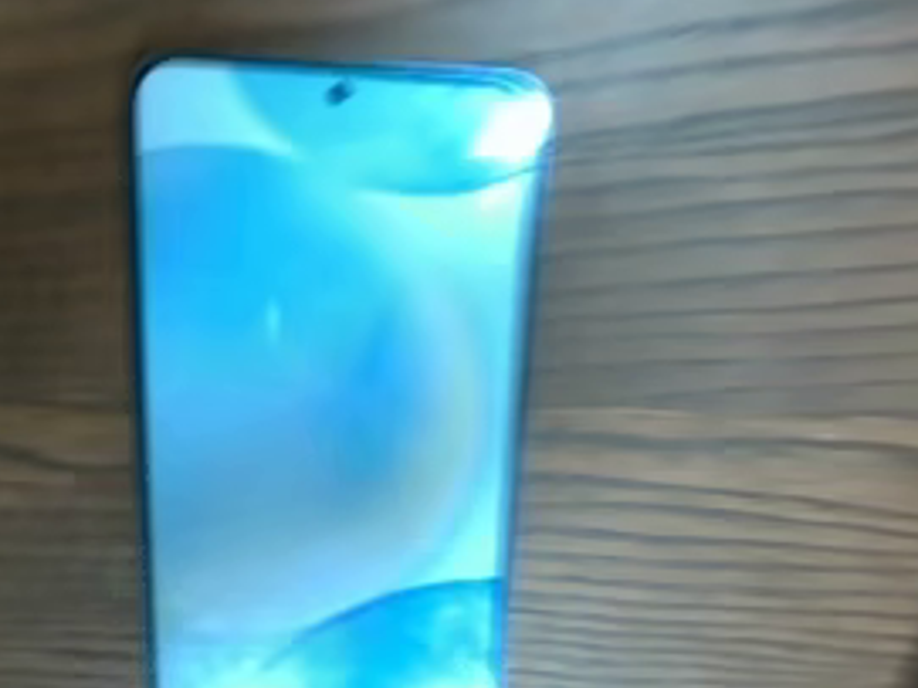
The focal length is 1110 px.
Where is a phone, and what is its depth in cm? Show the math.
Position in the image: (340, 191)
Endpoints: (140, 427), (519, 427)
Size in pixels = 519 − 140 = 379 px
True size ≈ 7.4 cm
Depth = focal length × true size ÷ size in pixels = 1110 × 7.4 ÷ 379 = 21.7 cm
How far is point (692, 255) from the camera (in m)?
0.223
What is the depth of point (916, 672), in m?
0.264
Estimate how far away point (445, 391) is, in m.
0.218
